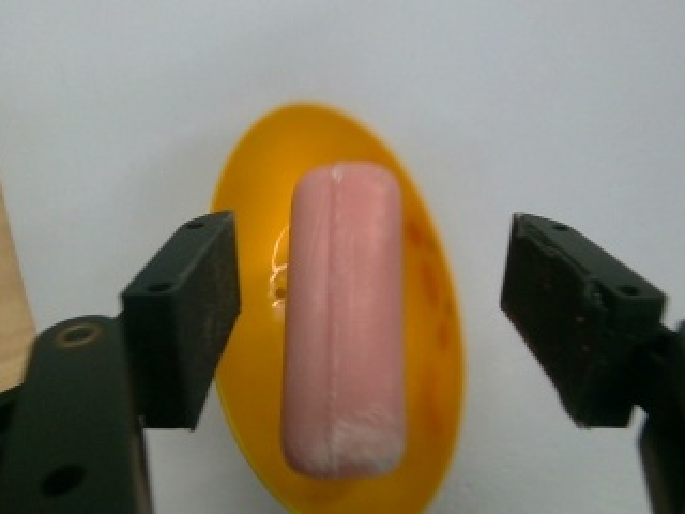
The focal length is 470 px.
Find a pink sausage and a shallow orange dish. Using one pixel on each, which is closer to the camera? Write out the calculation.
Pink sausage: pixel (343, 322), depth: about 10.6 cm
Shallow orange dish: pixel (435, 290), depth: about 14.2 cm
Depths: 10.6 < 14.2
Answer: pink sausage
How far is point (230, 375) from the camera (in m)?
0.13
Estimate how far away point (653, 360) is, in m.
0.07
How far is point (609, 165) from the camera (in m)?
0.21
